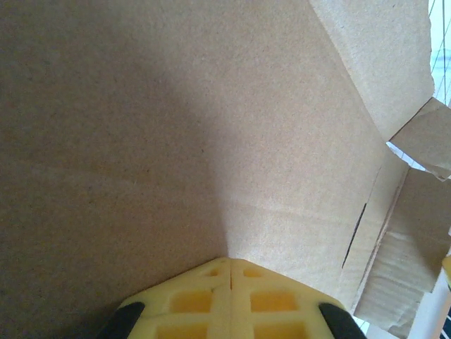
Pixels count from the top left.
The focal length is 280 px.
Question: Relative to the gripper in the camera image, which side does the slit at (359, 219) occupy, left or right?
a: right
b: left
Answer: a

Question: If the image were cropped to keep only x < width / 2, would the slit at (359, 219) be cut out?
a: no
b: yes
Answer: b

